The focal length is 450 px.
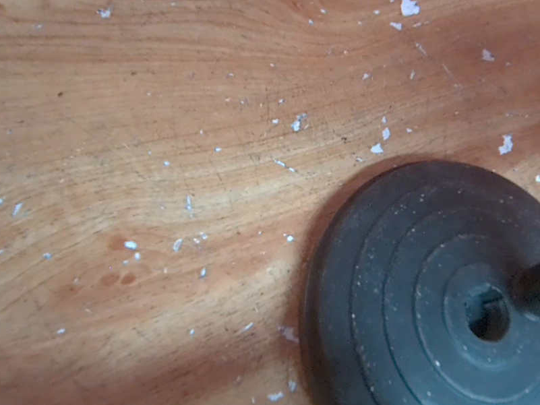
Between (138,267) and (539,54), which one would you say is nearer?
(138,267)

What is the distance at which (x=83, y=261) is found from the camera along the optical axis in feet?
0.488

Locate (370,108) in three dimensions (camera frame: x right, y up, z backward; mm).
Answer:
(42, 36, -183)

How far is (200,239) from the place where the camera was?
156 mm

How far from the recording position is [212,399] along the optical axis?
140 millimetres

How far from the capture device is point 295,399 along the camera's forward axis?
0.473 feet

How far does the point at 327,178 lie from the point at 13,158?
10.3 centimetres

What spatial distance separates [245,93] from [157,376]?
9.8 centimetres

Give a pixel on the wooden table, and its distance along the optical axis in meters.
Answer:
(96, 60), 0.174 meters

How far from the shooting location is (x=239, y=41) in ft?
0.608

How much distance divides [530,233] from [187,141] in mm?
127

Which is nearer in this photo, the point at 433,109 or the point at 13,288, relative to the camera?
the point at 13,288

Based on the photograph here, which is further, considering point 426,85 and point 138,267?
point 426,85

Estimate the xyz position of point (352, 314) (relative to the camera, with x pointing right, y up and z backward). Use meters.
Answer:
(0.026, -0.032, -0.137)

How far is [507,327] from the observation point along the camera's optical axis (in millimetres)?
140

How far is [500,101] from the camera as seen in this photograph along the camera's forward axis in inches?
7.71

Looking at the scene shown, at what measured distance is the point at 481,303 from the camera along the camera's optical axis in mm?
147

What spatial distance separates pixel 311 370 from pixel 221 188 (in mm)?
65
